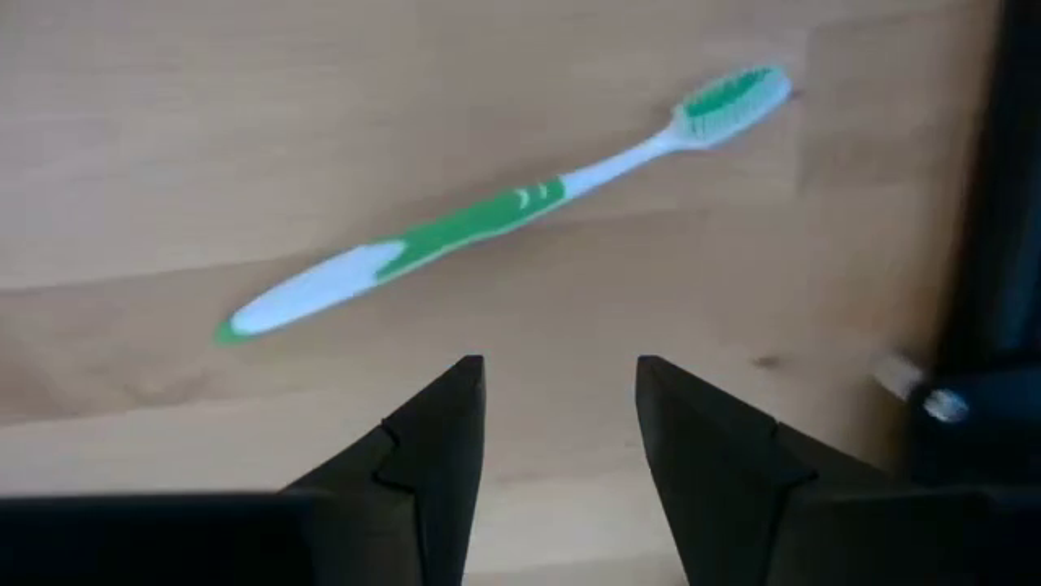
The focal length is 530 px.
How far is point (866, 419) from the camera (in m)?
0.188
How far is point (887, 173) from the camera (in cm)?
15.7
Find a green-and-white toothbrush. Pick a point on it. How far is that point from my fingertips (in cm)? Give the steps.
Where the fingertips would meet: at (569, 378), depth ~ 10.9 cm
Green-and-white toothbrush: at (505, 209), depth ~ 15.8 cm
Forward = object depth - fingertip depth = 15.8 - 10.9 = 4.9 cm
Right of the fingertips ~ -1.4 cm
Down from the fingertips ~ -4.2 cm
Distance = sqrt(forward**2 + right**2 + down**2) = sqrt(4.9**2 + (-1.4)**2 + (-4.2)**2) = 6.6 cm
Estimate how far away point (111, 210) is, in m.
0.159
